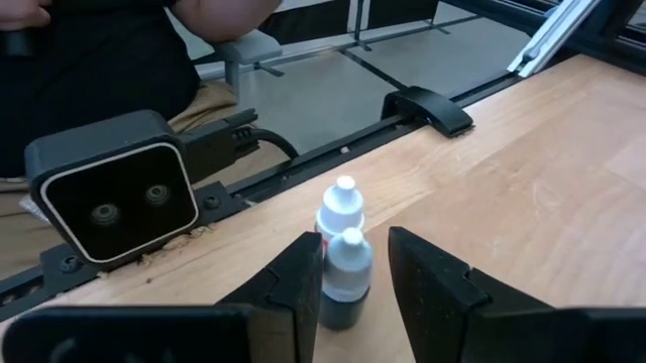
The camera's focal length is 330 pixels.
Input: How far left or right should I steer the arm to line up with the dark-bodied bottle at x=345, y=292, in centimetres?
Output: left: 0.4
Input: Quick one: depth of the dark-bodied bottle at x=345, y=292, in centimetres? Just the number.
Output: 10.7
